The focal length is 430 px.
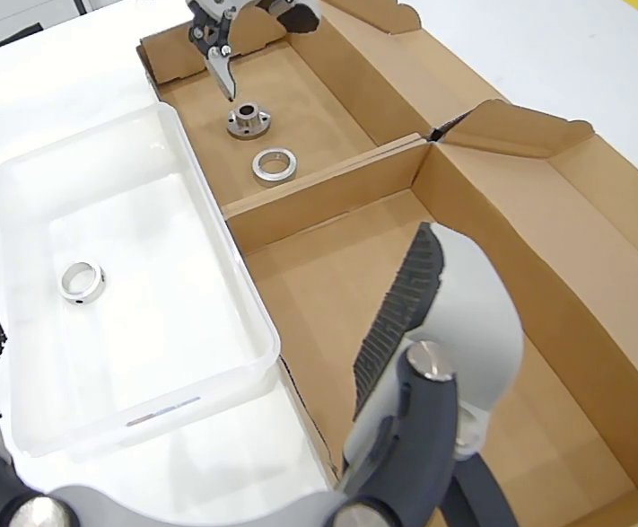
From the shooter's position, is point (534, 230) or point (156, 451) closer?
point (156, 451)

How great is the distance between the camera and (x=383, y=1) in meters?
0.676

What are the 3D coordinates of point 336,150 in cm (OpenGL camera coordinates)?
(1.6, 13.1, -51.3)

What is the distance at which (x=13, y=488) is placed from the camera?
0.059 metres

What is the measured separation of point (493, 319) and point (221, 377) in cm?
24.9

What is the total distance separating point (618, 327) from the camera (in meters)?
0.359

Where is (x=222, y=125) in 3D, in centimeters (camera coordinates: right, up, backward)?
(-12.4, 17.6, -53.2)

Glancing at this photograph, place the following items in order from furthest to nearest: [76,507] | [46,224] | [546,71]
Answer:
[546,71], [46,224], [76,507]

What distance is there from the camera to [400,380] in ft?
0.265

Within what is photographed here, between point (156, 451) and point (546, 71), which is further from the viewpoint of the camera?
point (546, 71)

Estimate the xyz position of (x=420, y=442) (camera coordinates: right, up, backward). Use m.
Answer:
(0.015, -0.028, -0.073)

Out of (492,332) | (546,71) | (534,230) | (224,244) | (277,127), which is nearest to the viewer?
(492,332)

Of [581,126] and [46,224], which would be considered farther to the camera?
[581,126]

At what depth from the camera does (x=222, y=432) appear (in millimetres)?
362

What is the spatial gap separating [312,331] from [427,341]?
1.069 feet

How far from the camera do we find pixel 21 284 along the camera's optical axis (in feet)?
1.180

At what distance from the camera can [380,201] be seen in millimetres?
478

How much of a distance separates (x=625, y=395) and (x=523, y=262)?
113 mm

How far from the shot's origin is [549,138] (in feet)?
1.777

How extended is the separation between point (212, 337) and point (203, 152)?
23.8 cm

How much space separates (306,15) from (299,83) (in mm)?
130

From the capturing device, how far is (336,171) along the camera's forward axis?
1.364 feet

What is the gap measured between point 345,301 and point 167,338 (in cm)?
17.1
